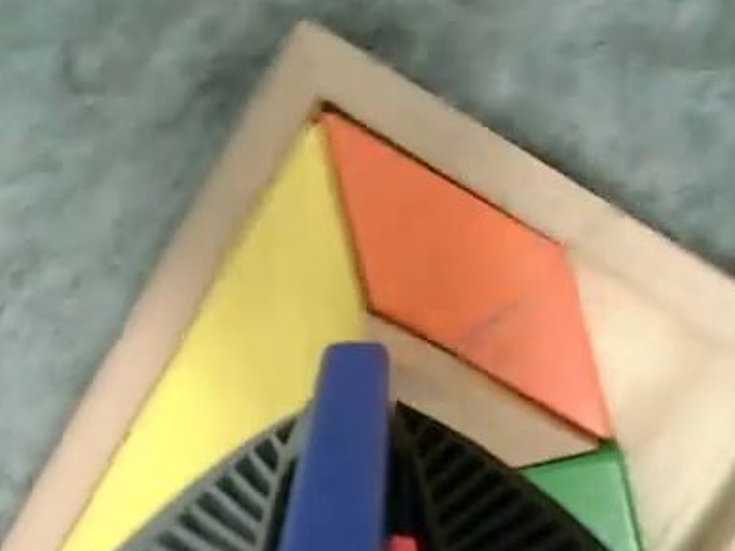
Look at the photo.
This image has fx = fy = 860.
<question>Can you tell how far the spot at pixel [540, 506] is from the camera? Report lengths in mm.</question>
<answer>96 mm</answer>
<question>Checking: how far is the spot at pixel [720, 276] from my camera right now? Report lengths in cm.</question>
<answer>12.2 cm</answer>
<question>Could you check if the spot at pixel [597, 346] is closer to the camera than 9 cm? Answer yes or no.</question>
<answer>No</answer>
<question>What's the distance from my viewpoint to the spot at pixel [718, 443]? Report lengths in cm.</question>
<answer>13.0 cm</answer>
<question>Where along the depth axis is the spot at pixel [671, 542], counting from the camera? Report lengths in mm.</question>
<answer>135 mm</answer>
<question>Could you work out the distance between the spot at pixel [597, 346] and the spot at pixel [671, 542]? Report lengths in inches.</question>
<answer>1.4 in</answer>
